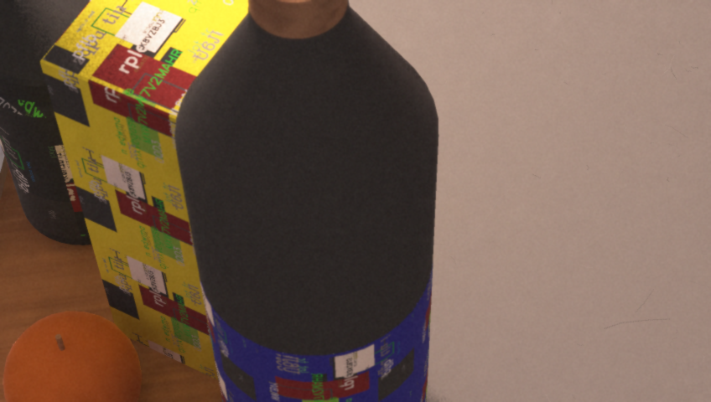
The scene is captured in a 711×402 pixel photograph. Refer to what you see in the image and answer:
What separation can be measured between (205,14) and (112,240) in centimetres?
12.6

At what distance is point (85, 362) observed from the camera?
2.211 feet

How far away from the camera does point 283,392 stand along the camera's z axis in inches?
23.08

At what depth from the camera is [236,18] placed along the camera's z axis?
587 mm

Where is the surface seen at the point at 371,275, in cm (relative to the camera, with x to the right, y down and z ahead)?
(0.5, 2.5, 52.5)

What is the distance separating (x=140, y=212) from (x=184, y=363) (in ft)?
0.400

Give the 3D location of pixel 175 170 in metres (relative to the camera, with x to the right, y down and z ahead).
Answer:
(-0.068, -0.012, 0.591)

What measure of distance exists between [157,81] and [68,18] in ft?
0.437

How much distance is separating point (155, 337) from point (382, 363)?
0.178m

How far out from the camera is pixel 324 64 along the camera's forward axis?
0.470 metres

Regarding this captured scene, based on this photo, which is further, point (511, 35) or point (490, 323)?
point (511, 35)

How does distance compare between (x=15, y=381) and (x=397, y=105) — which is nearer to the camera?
(x=397, y=105)

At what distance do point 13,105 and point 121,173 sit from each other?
94 millimetres

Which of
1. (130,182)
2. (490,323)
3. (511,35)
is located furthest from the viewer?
(511,35)

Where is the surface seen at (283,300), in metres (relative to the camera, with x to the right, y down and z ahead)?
(-0.024, 0.034, 0.530)

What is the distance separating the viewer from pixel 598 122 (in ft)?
2.663

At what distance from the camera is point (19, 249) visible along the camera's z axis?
0.773 m

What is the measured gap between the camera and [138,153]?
0.596 m

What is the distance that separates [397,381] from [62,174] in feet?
0.678

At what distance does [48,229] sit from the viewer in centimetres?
76.1

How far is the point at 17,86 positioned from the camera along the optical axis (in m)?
0.671

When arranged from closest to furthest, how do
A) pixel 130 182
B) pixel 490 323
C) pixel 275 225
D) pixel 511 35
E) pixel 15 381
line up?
pixel 275 225 → pixel 130 182 → pixel 15 381 → pixel 490 323 → pixel 511 35
